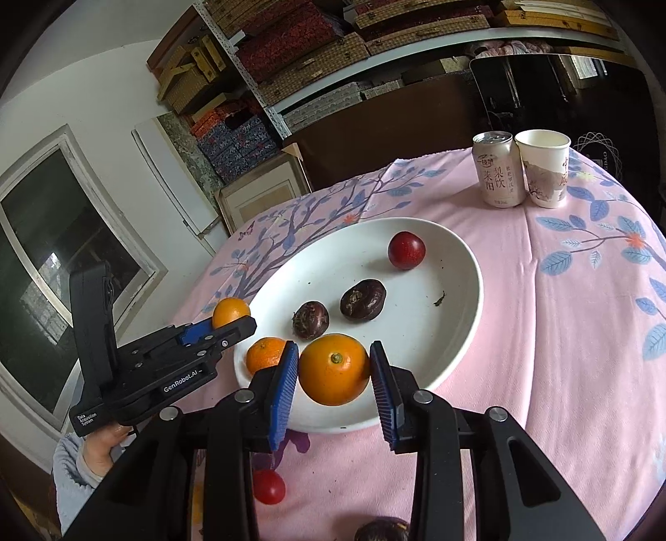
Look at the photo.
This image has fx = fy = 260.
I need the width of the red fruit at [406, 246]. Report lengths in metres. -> roughly 0.038 metres
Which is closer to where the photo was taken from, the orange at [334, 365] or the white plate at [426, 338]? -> I'd say the orange.
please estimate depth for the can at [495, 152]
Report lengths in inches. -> About 8.7 inches from the camera.
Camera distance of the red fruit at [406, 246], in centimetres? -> Maybe 24.6 centimetres.
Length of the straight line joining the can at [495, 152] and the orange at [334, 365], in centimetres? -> 28.5 centimetres or so.
